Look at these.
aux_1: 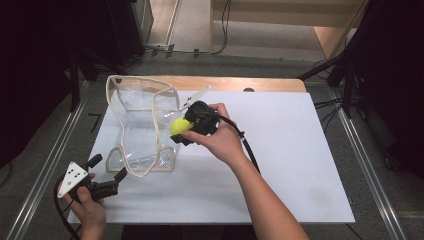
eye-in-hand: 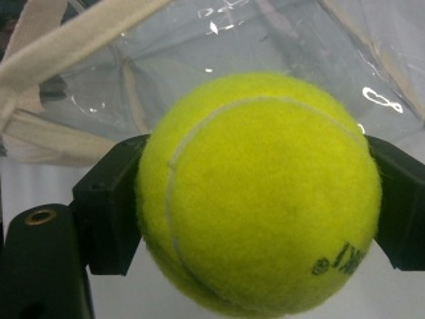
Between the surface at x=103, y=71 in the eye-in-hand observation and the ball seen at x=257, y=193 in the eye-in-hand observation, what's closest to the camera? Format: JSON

{"value": "ball seen at x=257, y=193 in the eye-in-hand observation"}

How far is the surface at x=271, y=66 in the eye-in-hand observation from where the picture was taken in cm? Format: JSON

{"value_cm": 29.6}

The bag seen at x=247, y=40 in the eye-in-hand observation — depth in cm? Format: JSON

{"value_cm": 31.7}

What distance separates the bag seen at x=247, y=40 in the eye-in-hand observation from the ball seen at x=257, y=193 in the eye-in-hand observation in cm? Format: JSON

{"value_cm": 30.3}

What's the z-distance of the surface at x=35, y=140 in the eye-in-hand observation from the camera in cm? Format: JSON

{"value_cm": 10.7}

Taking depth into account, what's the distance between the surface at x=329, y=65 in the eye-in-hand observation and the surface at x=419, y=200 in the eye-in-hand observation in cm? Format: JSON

{"value_cm": 25.0}

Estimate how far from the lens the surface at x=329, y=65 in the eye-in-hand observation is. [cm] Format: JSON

{"value_cm": 28.4}

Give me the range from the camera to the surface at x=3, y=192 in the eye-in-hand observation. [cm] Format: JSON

{"value_cm": 28.5}

